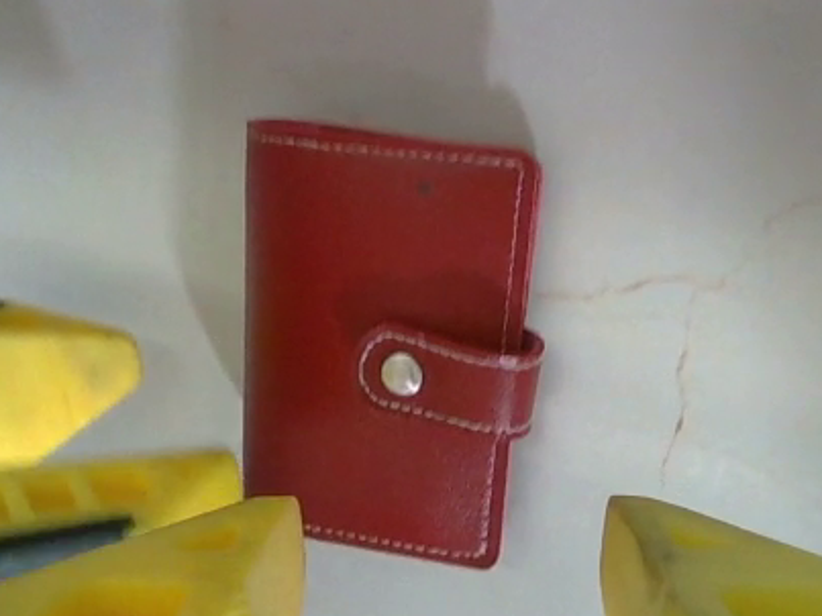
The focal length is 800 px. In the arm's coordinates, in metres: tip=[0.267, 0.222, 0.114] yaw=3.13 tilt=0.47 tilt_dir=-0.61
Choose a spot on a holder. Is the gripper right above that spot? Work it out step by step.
Holder: at (386, 343)
Going straight down, the gripper lands at: (620, 314)
Error right in the picture ≈ -0.048 m
Error up in the picture ≈ -0.007 m
Picture right, in the arm's axes = (cos(yaw), sin(yaw)) = (cos(3.13), sin(3.13)) = (-1.000, 0.012)
Picture up, in the arm's axes = (-sin(yaw), cos(yaw)) = (-0.012, -1.000)
Move = error right * picture right + error up * picture up = -0.048 * (-1.000, 0.012) + (-0.007) * (-0.012, -1.000) = (0.048, 0.006) m
New position = tip + move = (0.267, 0.222) + (0.048, 0.006) = (0.315, 0.228) m
Length of the move = sqrt(0.048^2 + 0.006^2) = 0.048 m
Lined up (within 0.02 m)? 0.048 >= 0.02, so no
